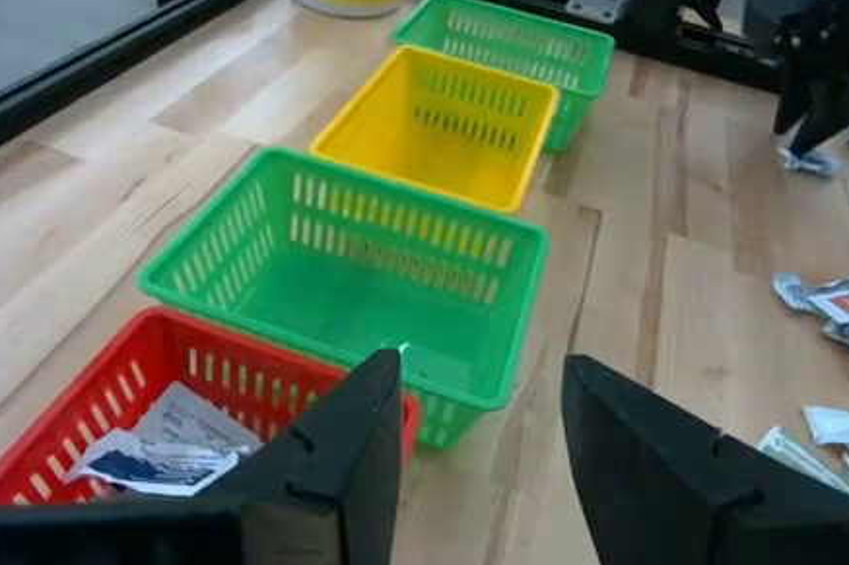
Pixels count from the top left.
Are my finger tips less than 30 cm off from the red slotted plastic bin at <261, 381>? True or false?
True

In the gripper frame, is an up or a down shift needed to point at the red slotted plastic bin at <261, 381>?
Down

